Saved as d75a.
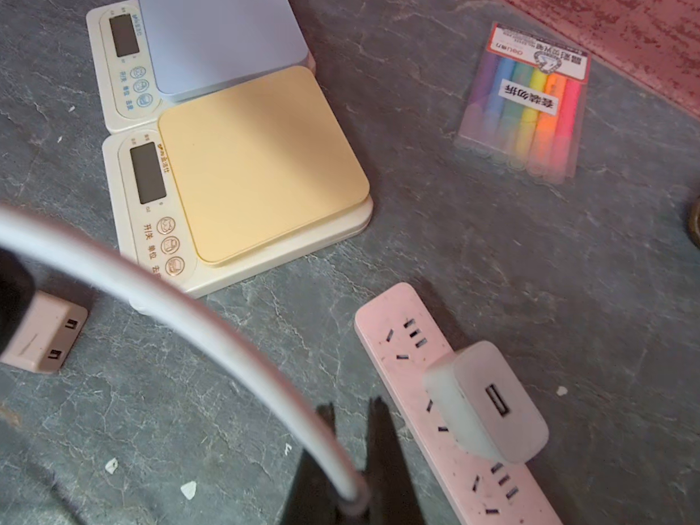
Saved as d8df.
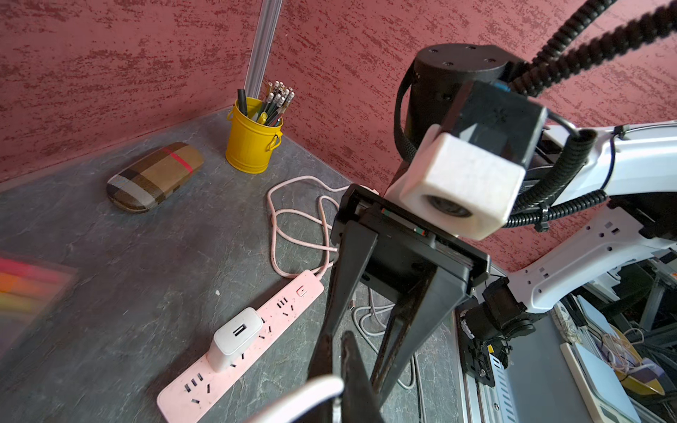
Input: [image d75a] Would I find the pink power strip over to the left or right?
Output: Right
